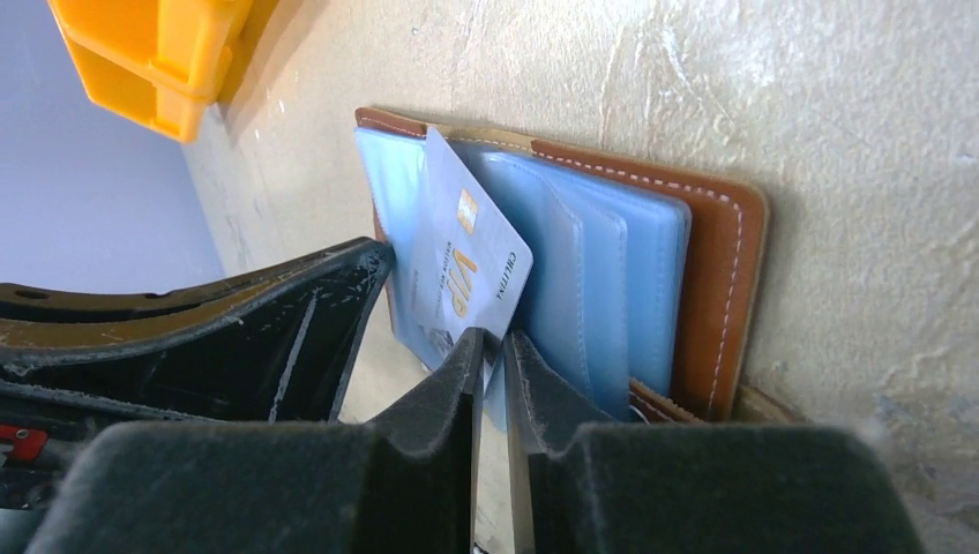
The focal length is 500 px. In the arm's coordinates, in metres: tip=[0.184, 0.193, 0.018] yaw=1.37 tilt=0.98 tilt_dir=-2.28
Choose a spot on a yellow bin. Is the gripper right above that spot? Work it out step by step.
Yellow bin: at (151, 46)
Spot straight below the gripper: (523, 324)
Gap right in the image: about -0.253 m
Gap up in the image: about 0.073 m
Image right, in the arm's axes = (cos(yaw), sin(yaw)) = (cos(1.37), sin(1.37)) = (0.199, 0.980)
Image up, in the arm's axes = (-sin(yaw), cos(yaw)) = (-0.980, 0.199)
Move = gap right * image right + gap up * image up = -0.253 * (0.199, 0.980) + 0.073 * (-0.980, 0.199) = (-0.122, -0.233) m
Target = tip + move = (0.184, 0.193) + (-0.122, -0.233) = (0.062, -0.040) m
Distance to move = sqrt((-0.122)^2 + (-0.233)^2) = 0.263 m
Lined up (within 0.02 m)? 0.263 >= 0.02, so no
